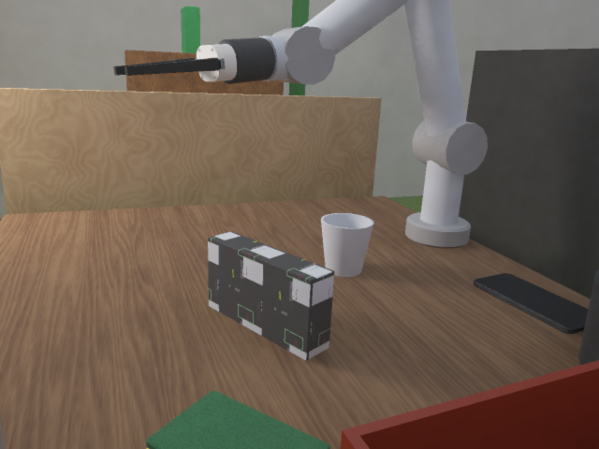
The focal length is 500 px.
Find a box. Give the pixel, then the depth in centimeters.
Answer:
[271, 293], 53.0 centimeters

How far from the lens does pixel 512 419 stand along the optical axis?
34.9cm

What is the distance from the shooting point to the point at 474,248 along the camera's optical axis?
0.872 m

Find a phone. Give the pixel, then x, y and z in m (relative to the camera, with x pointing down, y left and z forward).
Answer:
(535, 301), at (0.101, -0.310, 0.656)

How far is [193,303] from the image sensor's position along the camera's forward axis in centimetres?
62.5

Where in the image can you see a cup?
(345, 242)

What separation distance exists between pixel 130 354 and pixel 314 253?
0.367 meters

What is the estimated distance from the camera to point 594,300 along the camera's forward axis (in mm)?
505

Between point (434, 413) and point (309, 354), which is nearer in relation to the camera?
point (434, 413)

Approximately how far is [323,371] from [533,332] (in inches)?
10.74

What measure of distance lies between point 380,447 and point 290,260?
256 millimetres

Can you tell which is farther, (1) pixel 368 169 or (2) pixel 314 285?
(1) pixel 368 169

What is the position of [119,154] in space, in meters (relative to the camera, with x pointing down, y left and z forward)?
(-0.146, 0.378, 1.048)

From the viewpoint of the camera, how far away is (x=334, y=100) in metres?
1.175

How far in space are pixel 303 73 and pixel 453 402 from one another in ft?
1.881

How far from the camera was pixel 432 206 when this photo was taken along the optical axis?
870 millimetres

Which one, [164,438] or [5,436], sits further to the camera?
[5,436]

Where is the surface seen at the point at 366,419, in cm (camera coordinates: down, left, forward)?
(16.9, -5.8, 43.2)

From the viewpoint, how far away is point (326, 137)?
3.922ft

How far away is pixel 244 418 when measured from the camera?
15.32 inches
